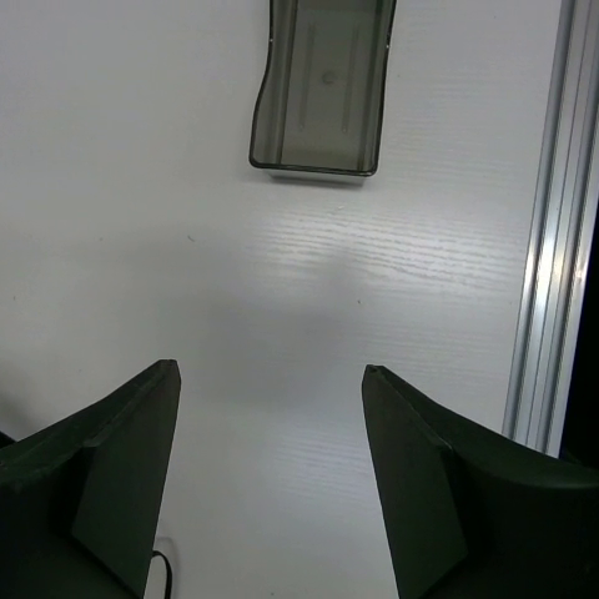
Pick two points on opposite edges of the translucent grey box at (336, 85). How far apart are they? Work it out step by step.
Actual size ≈ 8.9 cm
Edge pixels: (263, 77), (384, 91)
Size in pixels = sqrt((384 - 263)^2 + (91 - 77)^2) = 122 px
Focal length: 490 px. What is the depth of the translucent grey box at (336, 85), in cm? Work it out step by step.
Distance = focal length * actual size / size in pixels = 490 * 8.9 / 122 = 35.7 cm
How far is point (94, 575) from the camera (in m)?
0.08
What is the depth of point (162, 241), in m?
0.39
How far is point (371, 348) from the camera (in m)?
0.37
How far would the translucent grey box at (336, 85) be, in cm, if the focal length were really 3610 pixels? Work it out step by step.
Distance = focal length * actual size / size in pixels = 3610 * 8.9 / 122 = 263.4 cm
